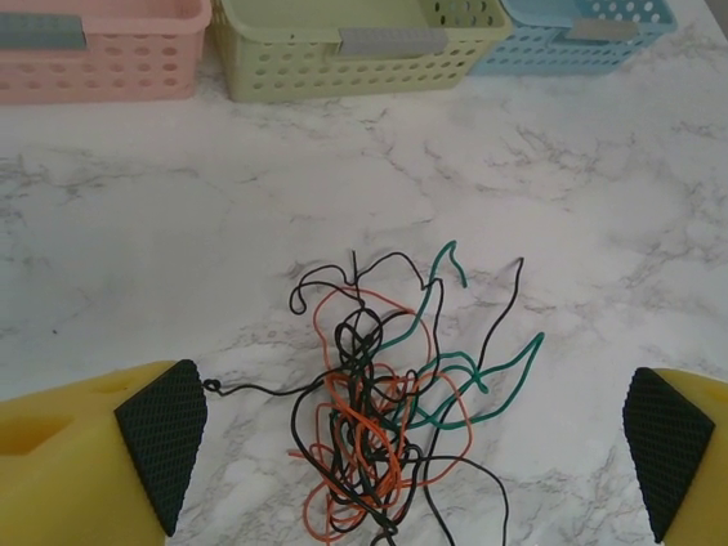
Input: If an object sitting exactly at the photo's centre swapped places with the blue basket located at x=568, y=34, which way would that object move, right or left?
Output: right
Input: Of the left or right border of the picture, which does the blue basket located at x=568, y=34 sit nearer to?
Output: right
